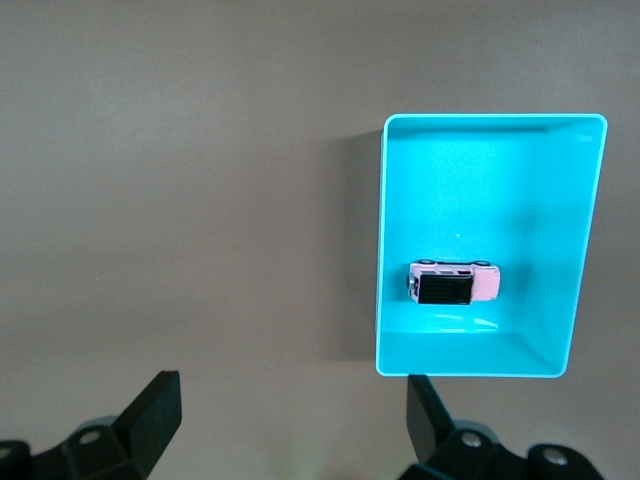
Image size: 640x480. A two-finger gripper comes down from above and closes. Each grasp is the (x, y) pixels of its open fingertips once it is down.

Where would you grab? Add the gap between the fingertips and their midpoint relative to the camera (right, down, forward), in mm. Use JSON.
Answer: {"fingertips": [[454, 253], [457, 310]], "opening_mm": 85, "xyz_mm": [187, 57, 543]}

